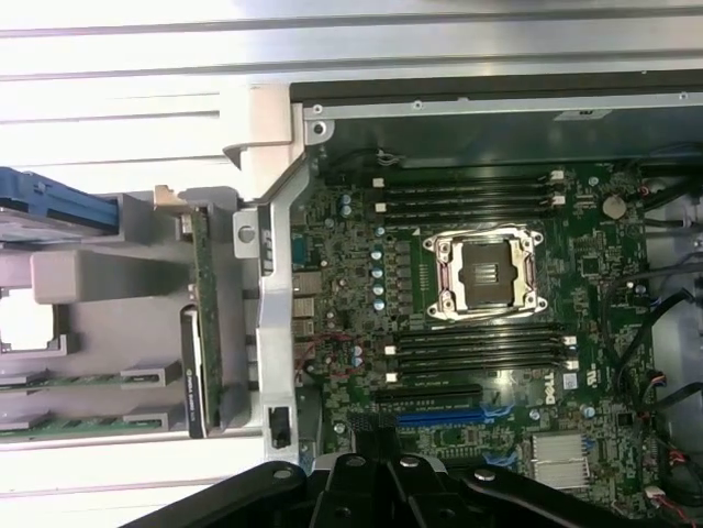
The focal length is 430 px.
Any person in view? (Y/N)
N
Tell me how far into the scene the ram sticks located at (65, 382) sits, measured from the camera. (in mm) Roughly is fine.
353 millimetres
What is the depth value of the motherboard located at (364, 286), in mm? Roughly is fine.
361 millimetres
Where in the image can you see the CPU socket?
(483, 270)
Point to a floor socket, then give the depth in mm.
I don't see a floor socket.
